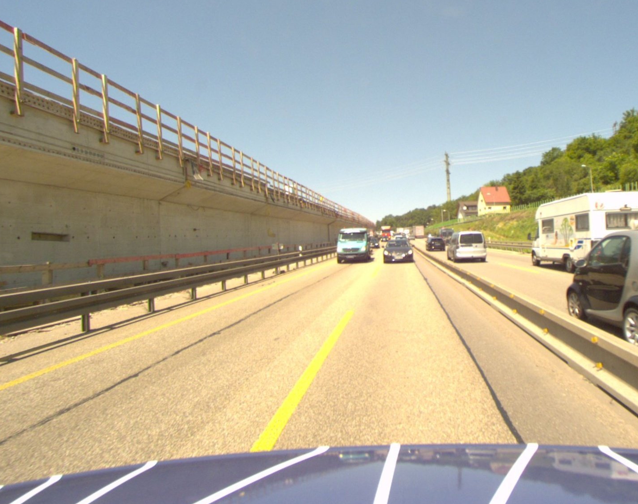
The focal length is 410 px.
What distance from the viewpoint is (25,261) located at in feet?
40.0

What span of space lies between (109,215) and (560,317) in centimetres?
1425

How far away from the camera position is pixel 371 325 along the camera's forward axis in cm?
765

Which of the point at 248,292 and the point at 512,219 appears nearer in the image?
the point at 248,292

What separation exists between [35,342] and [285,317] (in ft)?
14.3

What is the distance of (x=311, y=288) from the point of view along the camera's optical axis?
14.2 meters

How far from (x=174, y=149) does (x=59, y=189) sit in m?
4.65

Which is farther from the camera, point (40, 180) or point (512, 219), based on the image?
point (512, 219)

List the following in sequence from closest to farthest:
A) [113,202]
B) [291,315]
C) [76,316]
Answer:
[76,316] < [291,315] < [113,202]

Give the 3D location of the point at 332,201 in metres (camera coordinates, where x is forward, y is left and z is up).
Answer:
(52.22, -2.17, 6.53)

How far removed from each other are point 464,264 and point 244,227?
13717mm

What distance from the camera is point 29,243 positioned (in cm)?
1249

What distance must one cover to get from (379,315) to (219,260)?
1574 cm

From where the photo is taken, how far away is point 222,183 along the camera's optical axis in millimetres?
20973

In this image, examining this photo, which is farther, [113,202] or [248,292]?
[113,202]

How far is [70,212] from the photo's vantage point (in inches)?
538

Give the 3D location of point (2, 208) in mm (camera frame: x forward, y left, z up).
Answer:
(11655, 7539, 1095)

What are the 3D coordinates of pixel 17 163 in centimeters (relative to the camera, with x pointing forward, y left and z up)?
(1102, 685, 210)

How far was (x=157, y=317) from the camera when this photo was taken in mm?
10479

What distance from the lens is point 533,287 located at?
37.3 feet

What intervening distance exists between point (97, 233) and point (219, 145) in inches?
309

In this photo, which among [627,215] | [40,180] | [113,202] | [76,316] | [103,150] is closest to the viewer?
[76,316]

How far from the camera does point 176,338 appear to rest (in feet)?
26.0
